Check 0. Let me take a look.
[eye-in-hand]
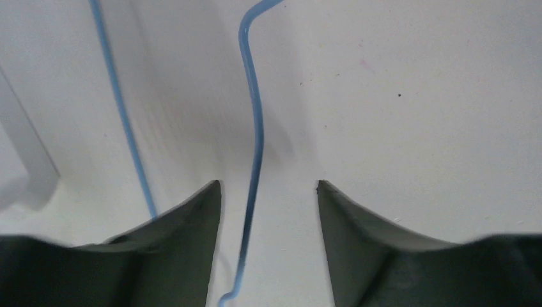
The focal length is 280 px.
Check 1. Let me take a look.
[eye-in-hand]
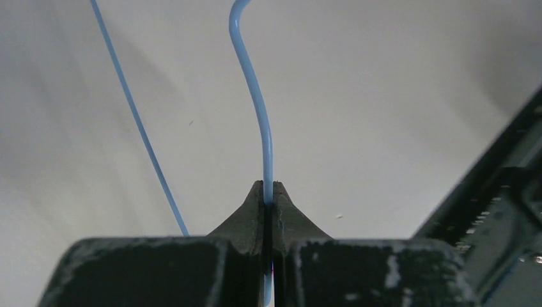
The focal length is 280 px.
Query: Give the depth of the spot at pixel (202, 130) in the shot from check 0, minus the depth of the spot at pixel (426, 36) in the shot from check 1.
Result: -12.6 centimetres.
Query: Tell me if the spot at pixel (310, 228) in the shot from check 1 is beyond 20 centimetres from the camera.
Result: No.
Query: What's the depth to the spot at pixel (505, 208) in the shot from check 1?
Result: Around 29.5 centimetres.
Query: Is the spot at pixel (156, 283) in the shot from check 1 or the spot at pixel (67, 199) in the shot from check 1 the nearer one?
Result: The spot at pixel (156, 283) in the shot from check 1.
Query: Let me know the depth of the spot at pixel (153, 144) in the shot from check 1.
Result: Around 24.4 centimetres.
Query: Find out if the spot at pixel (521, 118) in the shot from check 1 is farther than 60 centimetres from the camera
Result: No.
